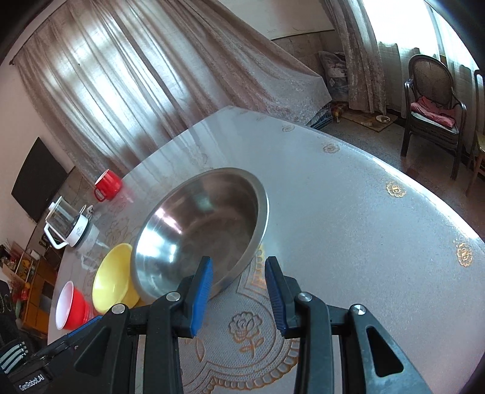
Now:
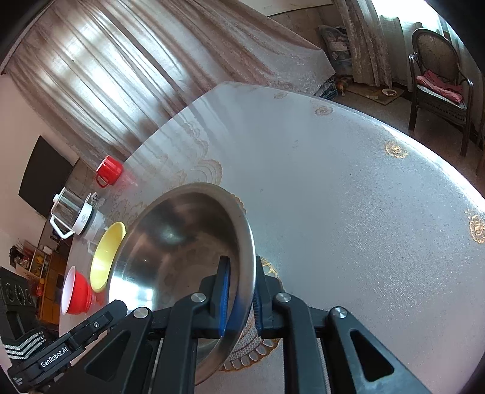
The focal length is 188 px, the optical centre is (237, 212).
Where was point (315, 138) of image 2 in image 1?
[324, 175]
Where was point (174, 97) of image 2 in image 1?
[173, 115]
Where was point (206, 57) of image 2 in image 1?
[209, 77]
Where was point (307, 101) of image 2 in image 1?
[315, 137]
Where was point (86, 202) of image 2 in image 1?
[82, 214]
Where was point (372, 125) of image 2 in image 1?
[375, 165]
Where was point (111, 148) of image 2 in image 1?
[107, 161]
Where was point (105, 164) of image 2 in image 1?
[104, 178]
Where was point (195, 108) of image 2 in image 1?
[195, 132]
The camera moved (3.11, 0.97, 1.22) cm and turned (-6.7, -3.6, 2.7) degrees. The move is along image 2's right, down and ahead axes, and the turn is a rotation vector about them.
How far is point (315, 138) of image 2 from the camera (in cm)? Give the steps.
In image 1: (324, 175)
Lens distortion: too large to triangulate
Depth by eye ≈ 19.9 cm
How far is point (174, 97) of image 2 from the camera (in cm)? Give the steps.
In image 1: (173, 115)
Lens distortion: too large to triangulate
Depth by eye ≈ 135.7 cm
